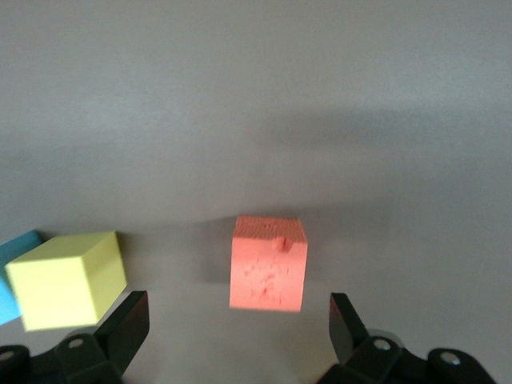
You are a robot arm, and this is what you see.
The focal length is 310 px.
fingertip advance needed to reach the blue block located at column 17, row 247 = 4.5 inches
in-plane offset from the gripper axis to the orange cube = right 0.7 inches, up 0.4 inches
L/R offset from the fingertips to the blue block located at column 17, row 247 = left 8.2 inches
fingertip advance needed to reach the yellow block located at column 66, row 282 = 3.3 inches
fingertips to the orange cube along approach axis = 3.4 inches
the yellow block located at column 66, row 282 sideways correction = left 5.7 inches
